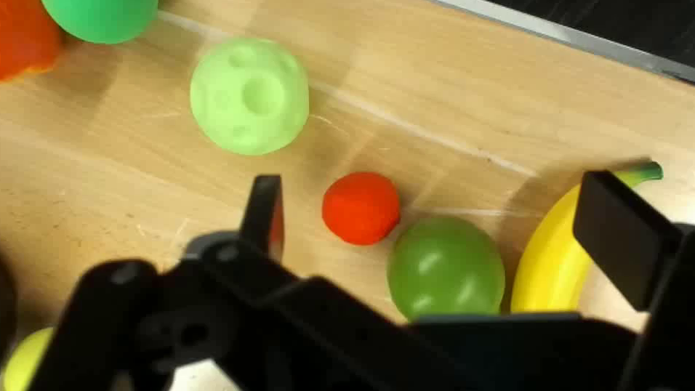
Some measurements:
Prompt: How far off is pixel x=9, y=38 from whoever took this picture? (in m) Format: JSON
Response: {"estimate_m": 0.292}

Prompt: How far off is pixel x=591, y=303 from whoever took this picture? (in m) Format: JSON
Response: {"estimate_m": 0.325}

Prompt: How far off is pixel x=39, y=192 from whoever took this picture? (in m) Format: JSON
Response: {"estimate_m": 0.390}

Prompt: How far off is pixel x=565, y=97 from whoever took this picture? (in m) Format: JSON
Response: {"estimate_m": 0.293}

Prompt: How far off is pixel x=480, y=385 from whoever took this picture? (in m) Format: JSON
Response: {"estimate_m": 0.071}

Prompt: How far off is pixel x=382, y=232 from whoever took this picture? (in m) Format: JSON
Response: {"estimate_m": 0.307}

